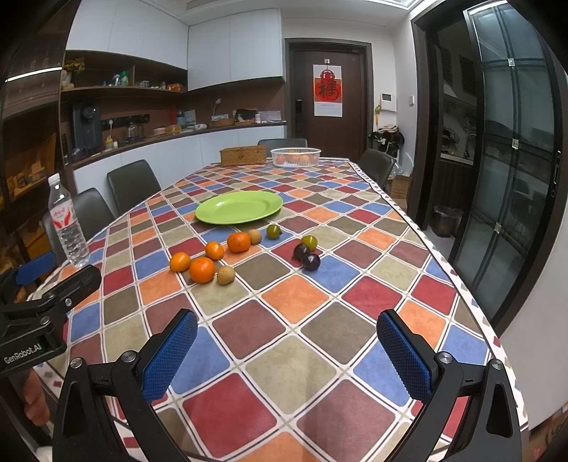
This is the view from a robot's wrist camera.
(1) which is deeper the empty green plate located at <239, 207> or pixel <359, 324>
Solution: The empty green plate located at <239, 207>.
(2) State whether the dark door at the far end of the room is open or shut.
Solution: It is shut.
(3) between the tan round fruit located at <225, 274> and pixel <219, 172> which is further from camera
Solution: Pixel <219, 172>.
(4) How far is it from the empty green plate located at <239, 207> over to the tan round fruit located at <225, 274> in cm?
Solution: 29.8 centimeters.
(5) Please report the distance between the lens and pixel <166, 164>. [cm]
Solution: 147.9 centimeters.
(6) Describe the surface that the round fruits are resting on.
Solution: They are on a long table covered with a multicoloured pattern of diamond-shaped tiles.
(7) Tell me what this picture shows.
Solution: A robot's gripper reaches over a long, colourful table holding several round fruits, a green plate and a bottle, in a room with cabinets and chairs.
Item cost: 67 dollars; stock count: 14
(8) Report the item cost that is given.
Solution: 67 dollars
